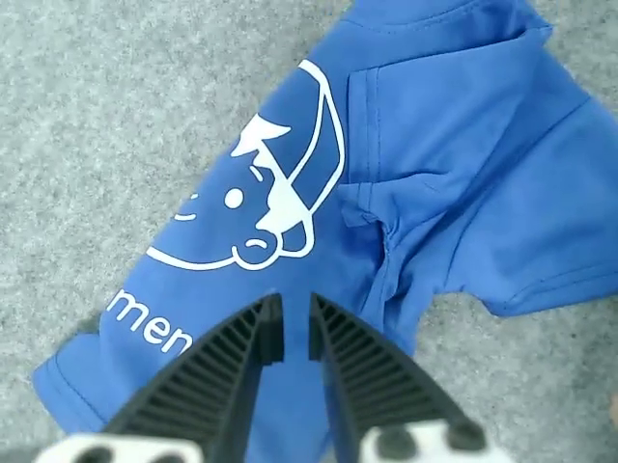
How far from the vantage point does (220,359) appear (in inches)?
3.95

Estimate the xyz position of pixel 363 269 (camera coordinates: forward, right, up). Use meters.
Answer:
(0.228, 0.029, -0.020)

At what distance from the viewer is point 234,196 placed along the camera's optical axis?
0.239 meters

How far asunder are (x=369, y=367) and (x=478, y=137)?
0.551ft

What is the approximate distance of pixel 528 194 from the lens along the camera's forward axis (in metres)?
0.216

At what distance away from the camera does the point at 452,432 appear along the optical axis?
0.250 feet

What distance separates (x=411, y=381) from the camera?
0.092m

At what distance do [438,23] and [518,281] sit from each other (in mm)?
138

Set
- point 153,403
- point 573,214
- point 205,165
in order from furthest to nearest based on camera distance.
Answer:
point 205,165 > point 573,214 > point 153,403

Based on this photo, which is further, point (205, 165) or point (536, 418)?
point (205, 165)

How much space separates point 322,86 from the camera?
9.44 inches

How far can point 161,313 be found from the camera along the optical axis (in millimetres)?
228

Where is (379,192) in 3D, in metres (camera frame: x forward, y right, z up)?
(0.213, 0.035, 0.020)

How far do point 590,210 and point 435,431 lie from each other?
19.0 centimetres

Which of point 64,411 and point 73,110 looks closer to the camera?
point 64,411

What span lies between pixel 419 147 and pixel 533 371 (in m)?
0.128

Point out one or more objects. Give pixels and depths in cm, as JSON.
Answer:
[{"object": "rumpled blue printed shirt", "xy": [463, 192], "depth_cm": 22.7}]

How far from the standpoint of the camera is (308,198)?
24.0 cm
